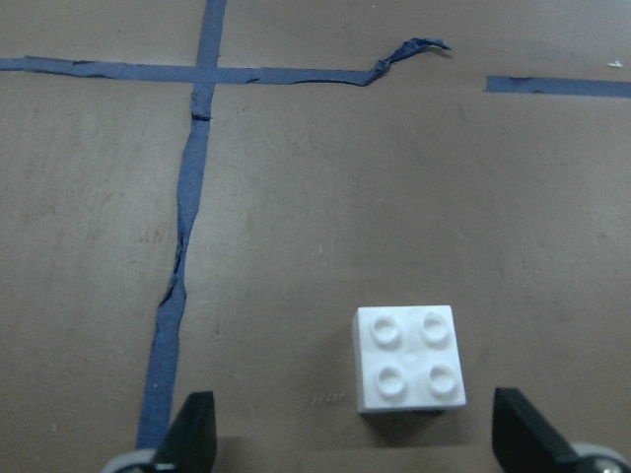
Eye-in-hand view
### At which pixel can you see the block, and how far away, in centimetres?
[407, 358], 14.5cm

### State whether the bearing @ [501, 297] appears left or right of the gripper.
I'd need a view that shows the bearing, and this one doesn't.

